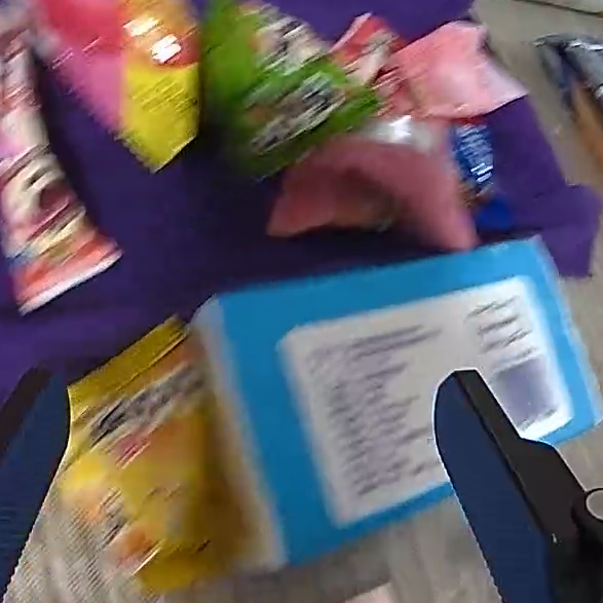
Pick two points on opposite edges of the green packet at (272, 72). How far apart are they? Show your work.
Actual size ≈ 5.3 cm
Edge pixels: (219, 129), (312, 32)
Size in pixels = √((312 − 219)² + (129 − 32)²) = 134 px
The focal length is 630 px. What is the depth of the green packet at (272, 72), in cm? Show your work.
Distance = focal length × actual size / size in pixels = 630 × 5.3 / 134 = 24.9 cm
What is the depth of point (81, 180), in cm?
25.8
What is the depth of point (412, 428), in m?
0.195
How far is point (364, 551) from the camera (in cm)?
22.6
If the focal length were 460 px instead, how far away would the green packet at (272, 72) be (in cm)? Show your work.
Distance = focal length × actual size / size in pixels = 460 × 5.3 / 134 = 18.2 cm
